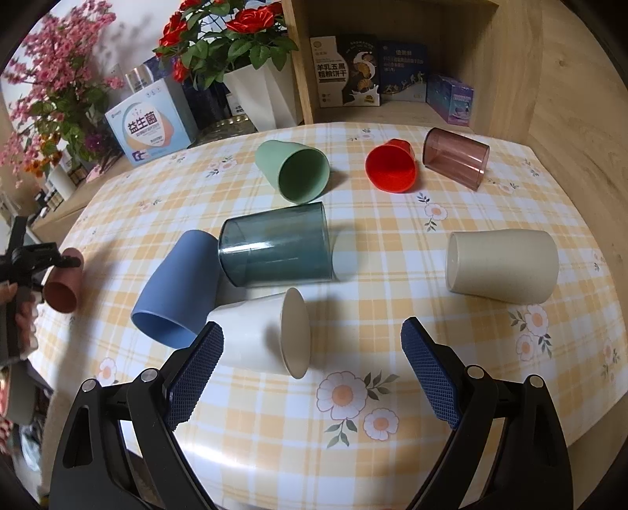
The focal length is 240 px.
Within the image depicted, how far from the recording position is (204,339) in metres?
0.09

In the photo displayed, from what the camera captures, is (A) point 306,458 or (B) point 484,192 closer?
(A) point 306,458

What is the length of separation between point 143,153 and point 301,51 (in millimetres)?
593

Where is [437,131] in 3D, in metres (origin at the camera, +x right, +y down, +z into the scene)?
(0.185, -0.188, 0.283)

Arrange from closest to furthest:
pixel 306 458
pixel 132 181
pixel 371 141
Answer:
pixel 306 458
pixel 371 141
pixel 132 181

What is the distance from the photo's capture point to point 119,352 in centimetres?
20.6

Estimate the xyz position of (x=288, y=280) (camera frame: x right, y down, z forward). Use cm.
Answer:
(-1.9, 1.7, 21.2)

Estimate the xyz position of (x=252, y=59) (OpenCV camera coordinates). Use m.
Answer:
(-0.098, -0.346, 0.301)

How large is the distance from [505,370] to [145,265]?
439 mm

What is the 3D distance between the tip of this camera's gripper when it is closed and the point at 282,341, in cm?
2.3

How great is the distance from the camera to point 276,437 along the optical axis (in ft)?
0.50

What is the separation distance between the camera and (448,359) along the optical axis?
0.08 metres

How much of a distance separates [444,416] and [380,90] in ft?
2.63

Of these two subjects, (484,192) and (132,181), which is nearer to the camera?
(484,192)

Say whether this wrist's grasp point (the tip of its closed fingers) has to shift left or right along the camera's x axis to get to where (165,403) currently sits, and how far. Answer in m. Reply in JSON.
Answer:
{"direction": "left", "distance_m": 0.049}

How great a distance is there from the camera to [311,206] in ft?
0.65

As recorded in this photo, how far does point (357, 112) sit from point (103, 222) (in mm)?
692

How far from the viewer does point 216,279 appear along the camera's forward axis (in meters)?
0.22

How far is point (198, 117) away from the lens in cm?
62.6

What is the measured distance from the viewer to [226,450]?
0.473 feet

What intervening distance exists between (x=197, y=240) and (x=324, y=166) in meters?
0.18

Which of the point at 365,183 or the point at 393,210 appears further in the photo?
the point at 365,183

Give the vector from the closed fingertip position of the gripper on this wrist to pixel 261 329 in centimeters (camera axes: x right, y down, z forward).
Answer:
(-3.1, 0.6, 1.5)

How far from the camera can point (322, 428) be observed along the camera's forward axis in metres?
0.15

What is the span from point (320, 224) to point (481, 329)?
174 millimetres

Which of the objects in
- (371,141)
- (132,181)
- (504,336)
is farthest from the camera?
(132,181)

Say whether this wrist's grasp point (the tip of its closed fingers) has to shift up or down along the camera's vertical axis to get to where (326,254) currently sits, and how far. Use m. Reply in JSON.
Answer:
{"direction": "up", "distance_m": 0.041}
